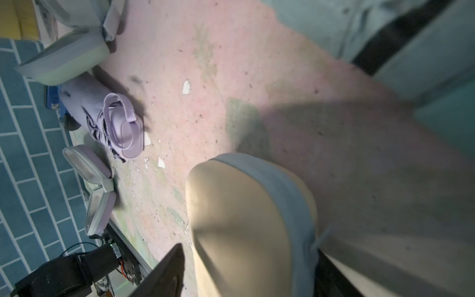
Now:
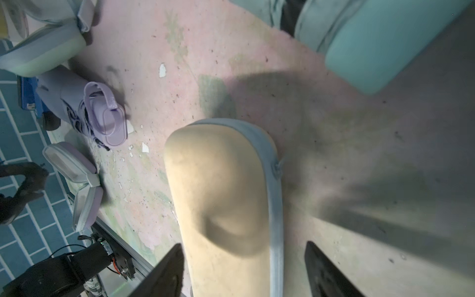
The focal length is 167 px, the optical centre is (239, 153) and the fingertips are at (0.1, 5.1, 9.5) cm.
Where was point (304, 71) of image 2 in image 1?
[367, 111]
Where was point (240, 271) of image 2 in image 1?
out of view
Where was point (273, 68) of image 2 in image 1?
[323, 102]
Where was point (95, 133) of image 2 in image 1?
[112, 145]
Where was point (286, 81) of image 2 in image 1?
[341, 119]
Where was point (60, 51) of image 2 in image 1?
[83, 60]
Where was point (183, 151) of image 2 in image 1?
[200, 194]
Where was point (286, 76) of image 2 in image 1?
[342, 114]
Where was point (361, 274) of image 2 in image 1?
out of view
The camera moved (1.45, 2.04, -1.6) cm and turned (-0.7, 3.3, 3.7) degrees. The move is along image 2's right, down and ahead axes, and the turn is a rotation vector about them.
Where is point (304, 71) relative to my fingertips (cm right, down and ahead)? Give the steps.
Match in image 1: (367, 111)
Lens distortion: small
Corrected for the turn = (367, 111) rotated by (0.7, -3.3, -3.7) degrees = (350, 103)
Disparity in x = 350 − 304 = 46 px
Pixels from centre = 350 − 239 = 111 px
Depth = (focal length × move right − pixels from centre × move ahead) ÷ disparity = (167 × 1.45 − 111 × (-1.6)) ÷ 46 = (242.15 − (-177.6)) ÷ 46 = 419.75 ÷ 46 = 9.1 cm
Right of the camera ≈ 3.5 cm
Down from the camera ≈ -4.2 cm
Offset = (right, down, depth) − fingertips = (3.5, -4.2, 9.1) − (0.1, 5.1, 9.5) = (3.4, -9.3, -0.4) cm
Between the fingers? no
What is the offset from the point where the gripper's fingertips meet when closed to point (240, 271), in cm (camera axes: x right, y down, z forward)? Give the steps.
Match in image 1: out of view, so can't triangulate
Depth by eye ≈ 9.3 cm
Right of the camera ≈ 0.0 cm
Down from the camera ≈ 6.1 cm
Offset = (right, down, depth) − fingertips = (0.0, 6.1, 9.3) − (0.1, 5.1, 9.5) = (-0.1, 1.0, -0.2) cm
Between the fingers? yes
